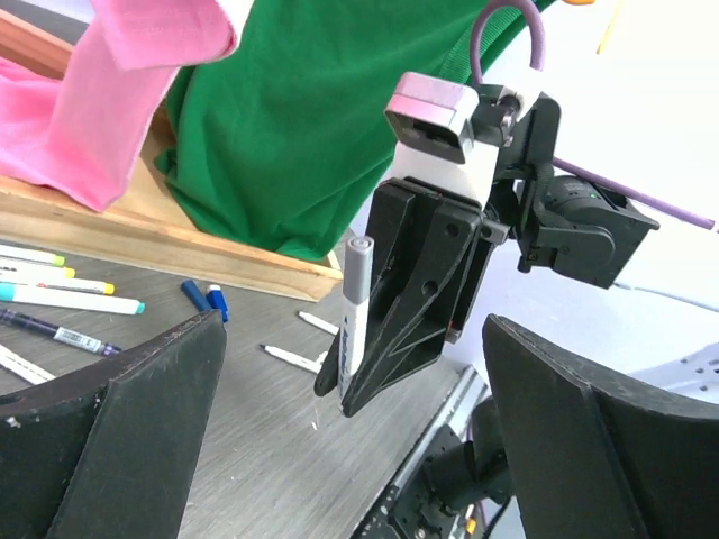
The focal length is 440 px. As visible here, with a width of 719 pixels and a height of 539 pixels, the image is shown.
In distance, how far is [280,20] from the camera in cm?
40.4

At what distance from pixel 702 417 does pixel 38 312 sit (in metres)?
0.387

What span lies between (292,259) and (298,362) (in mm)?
115

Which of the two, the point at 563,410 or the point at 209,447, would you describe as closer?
the point at 563,410

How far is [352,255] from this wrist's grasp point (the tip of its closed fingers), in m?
0.046

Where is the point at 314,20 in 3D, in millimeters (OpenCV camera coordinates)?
(-42, -228, 397)

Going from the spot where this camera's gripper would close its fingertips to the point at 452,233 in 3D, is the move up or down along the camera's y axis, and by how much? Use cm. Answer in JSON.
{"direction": "up", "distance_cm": 3.7}

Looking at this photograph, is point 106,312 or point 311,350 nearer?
point 106,312

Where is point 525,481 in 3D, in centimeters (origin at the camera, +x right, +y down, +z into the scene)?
(4.2, 5.4, 11.2)

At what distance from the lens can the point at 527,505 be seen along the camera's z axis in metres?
0.111

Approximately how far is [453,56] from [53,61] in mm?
402

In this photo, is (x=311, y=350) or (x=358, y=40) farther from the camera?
(x=311, y=350)

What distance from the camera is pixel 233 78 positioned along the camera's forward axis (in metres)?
0.444

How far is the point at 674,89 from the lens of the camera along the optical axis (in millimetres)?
589

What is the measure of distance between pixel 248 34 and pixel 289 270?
24.1cm

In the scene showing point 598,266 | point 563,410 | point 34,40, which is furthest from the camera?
point 34,40

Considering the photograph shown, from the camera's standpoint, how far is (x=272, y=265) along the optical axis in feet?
1.575

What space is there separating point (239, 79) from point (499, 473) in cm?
47.5

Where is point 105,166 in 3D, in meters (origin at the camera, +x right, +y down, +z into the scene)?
(-0.188, -0.077, 0.322)

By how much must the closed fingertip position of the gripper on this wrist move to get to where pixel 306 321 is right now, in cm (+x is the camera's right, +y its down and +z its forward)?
(-6.4, 4.5, 39.3)

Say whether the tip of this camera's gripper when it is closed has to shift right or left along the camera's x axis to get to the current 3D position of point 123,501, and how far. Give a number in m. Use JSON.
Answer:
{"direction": "left", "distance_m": 0.044}

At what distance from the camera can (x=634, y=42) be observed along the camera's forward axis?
1.948ft

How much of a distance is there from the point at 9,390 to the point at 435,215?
11.38 inches

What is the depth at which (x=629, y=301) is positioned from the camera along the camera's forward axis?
2.159 feet

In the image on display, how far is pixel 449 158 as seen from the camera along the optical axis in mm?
237

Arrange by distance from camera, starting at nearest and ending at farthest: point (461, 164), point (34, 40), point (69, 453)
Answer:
1. point (69, 453)
2. point (461, 164)
3. point (34, 40)

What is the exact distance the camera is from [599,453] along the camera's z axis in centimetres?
7.8
